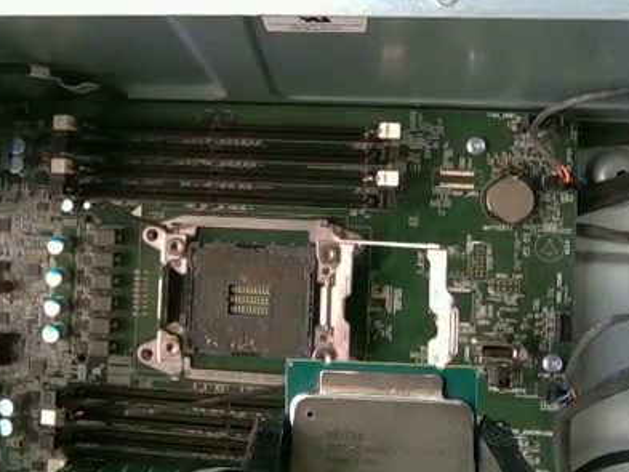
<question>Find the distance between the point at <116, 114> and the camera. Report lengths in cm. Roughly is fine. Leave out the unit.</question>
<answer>29</answer>
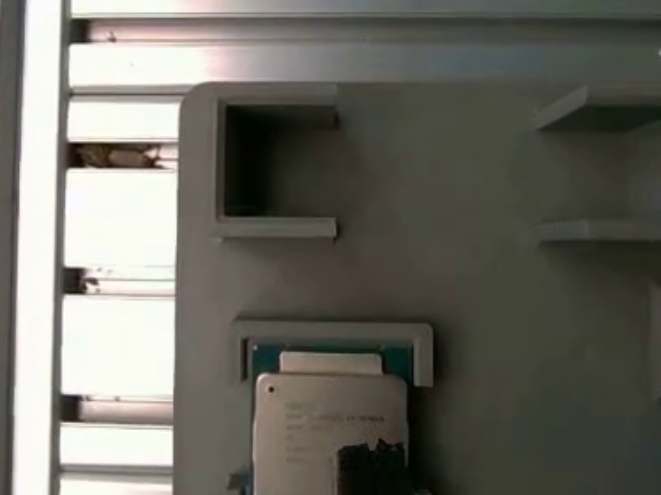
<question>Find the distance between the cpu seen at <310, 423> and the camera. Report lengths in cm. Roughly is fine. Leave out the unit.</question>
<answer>20</answer>
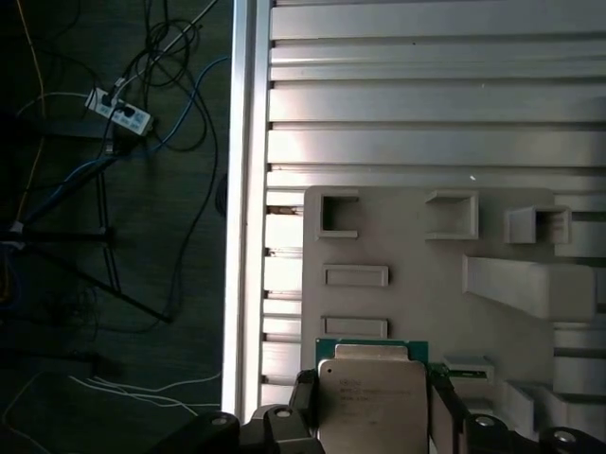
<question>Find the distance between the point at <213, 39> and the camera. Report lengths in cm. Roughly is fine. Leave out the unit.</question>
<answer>125</answer>
